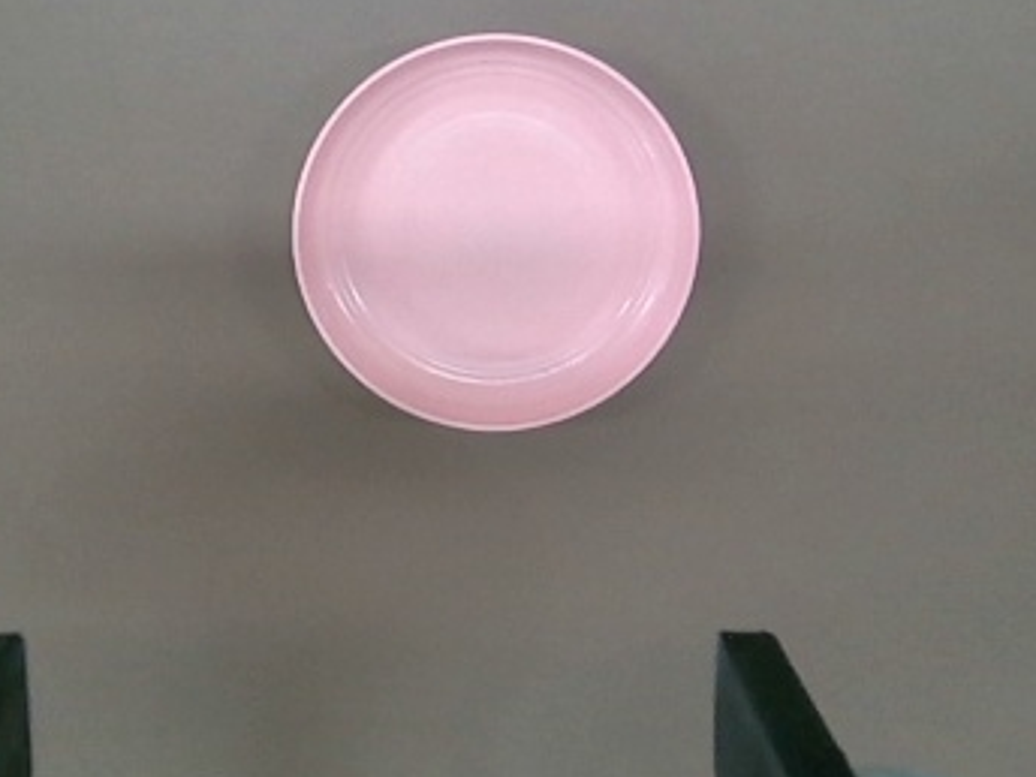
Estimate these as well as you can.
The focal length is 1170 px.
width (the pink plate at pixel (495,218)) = 19.6 cm
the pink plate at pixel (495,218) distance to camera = 58.5 cm
